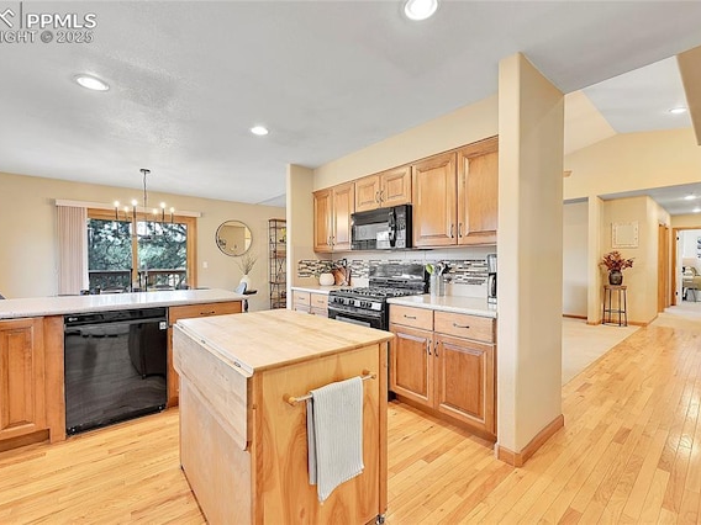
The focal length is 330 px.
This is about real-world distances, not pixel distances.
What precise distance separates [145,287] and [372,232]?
4.46m

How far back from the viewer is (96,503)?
5.47 ft

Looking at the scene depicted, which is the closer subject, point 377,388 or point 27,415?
point 377,388

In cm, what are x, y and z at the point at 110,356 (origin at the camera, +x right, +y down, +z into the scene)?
(-178, 70, 239)

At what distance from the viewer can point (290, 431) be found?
4.03 feet

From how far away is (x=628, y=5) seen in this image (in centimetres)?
165

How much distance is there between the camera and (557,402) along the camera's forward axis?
8.28 ft

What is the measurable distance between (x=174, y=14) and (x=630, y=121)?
6289 mm

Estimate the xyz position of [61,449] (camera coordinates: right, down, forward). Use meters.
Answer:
(-1.93, 1.25, 2.13)

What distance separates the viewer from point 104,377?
7.80 ft

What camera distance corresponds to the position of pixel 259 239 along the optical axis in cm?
748

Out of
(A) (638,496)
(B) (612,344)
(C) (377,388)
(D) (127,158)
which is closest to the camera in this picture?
(C) (377,388)

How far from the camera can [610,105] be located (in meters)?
4.57

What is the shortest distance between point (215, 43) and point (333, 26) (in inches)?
27.2

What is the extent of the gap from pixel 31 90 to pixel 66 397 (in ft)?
7.25

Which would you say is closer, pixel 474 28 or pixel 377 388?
pixel 377 388

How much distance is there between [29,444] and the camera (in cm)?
217

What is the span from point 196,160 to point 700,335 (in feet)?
25.9

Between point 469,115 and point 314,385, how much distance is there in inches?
97.6

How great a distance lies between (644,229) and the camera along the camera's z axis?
6349mm

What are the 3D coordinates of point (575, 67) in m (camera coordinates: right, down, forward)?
(1.42, -1.24, 2.18)

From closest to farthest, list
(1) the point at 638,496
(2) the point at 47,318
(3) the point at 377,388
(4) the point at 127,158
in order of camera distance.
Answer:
1. (3) the point at 377,388
2. (1) the point at 638,496
3. (2) the point at 47,318
4. (4) the point at 127,158

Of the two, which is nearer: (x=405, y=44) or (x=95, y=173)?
(x=405, y=44)
